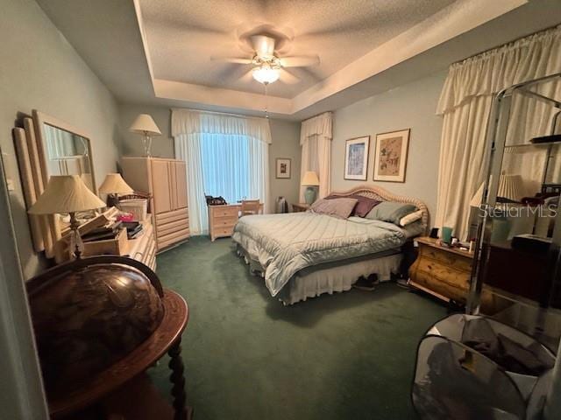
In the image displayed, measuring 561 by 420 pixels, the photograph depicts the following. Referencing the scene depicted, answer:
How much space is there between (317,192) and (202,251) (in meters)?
2.56

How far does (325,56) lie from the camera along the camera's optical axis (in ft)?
9.57

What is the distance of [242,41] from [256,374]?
9.65 ft

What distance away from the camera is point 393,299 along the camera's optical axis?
8.07ft

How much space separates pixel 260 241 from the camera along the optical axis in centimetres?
272

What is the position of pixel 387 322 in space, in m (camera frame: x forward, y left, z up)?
(2.10, -0.95, -1.00)

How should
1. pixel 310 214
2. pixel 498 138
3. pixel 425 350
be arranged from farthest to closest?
pixel 310 214 → pixel 498 138 → pixel 425 350

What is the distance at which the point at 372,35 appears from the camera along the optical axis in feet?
8.15

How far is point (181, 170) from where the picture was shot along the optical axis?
160 inches

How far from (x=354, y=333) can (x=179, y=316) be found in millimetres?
1525

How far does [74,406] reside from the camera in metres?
0.63

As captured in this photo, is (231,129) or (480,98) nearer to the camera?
(480,98)

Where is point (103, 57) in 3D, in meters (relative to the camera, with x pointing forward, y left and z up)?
(2.35, 1.76, 1.52)

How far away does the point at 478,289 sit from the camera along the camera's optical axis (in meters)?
1.81

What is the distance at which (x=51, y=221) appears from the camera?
1.42 meters

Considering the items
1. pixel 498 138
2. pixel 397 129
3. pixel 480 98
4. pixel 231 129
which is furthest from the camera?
pixel 231 129

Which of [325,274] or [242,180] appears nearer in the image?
[325,274]

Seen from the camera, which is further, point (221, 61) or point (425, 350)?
point (221, 61)

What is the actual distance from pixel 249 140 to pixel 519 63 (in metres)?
4.00

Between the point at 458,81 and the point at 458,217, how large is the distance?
1.43m

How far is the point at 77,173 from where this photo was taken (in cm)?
198

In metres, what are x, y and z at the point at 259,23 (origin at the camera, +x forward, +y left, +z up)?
(2.08, 0.18, 1.66)

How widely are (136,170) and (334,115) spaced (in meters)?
3.52
